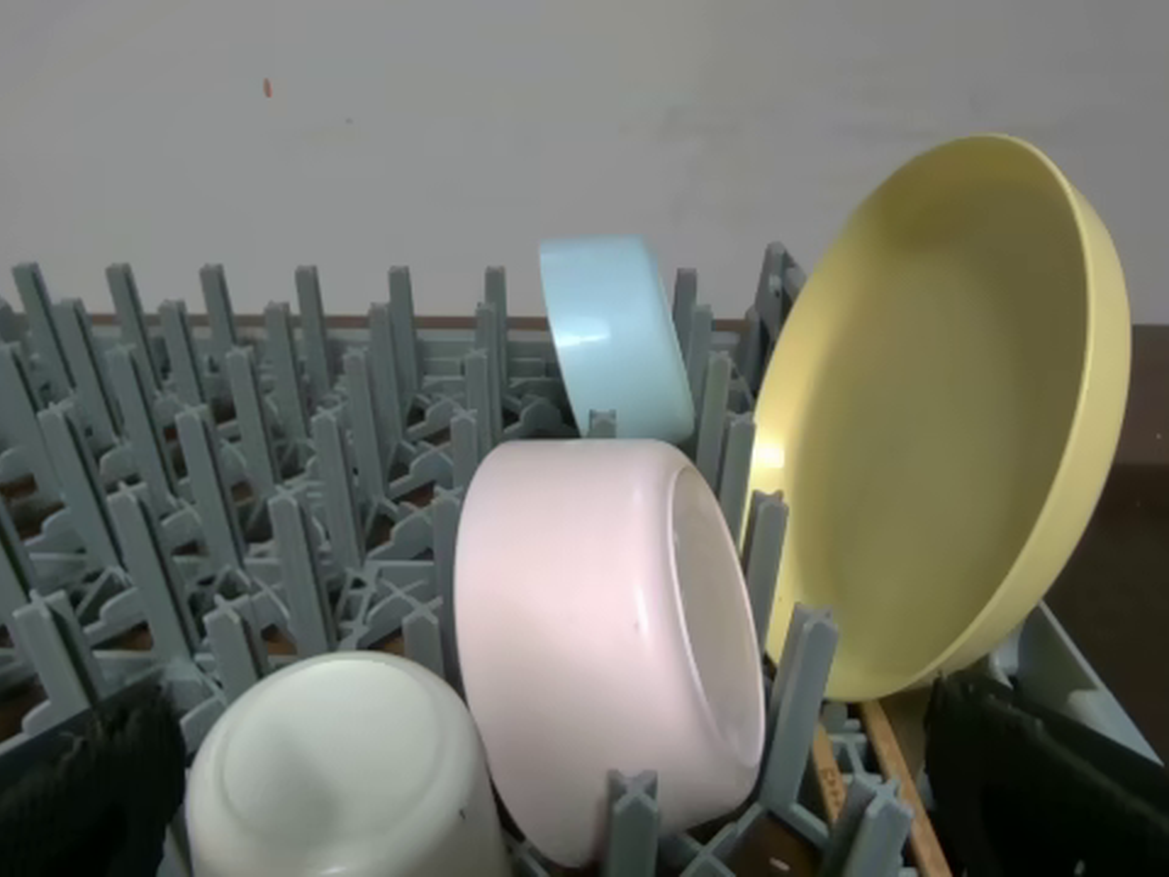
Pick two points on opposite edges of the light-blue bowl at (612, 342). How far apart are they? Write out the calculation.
Physical size ~ 5.0 cm
Edge pixels: (559, 357), (674, 325)
Apparent size = sqrt((674 - 559)**2 + (357 - 325)**2) = 119 px
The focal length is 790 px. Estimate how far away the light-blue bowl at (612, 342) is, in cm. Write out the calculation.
Distance from the camera = focal length * physical size / apparent size = 790 * 5.0 / 119 = 33.2 cm
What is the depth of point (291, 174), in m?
0.56
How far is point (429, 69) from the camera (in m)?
0.53
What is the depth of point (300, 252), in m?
0.59
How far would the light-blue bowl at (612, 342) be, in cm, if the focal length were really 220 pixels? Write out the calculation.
Distance from the camera = focal length * physical size / apparent size = 220 * 5.0 / 119 = 9.2 cm
